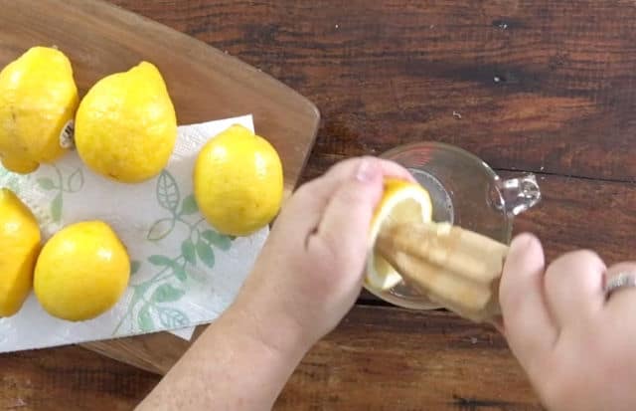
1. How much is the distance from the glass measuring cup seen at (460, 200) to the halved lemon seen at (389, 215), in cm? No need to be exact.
17 centimeters
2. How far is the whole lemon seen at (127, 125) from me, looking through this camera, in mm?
690 millimeters
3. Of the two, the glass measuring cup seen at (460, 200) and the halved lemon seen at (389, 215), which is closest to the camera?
the halved lemon
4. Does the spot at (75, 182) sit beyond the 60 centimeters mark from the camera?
yes
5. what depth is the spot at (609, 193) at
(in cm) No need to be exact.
75 centimeters
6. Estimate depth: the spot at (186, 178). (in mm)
747 millimeters
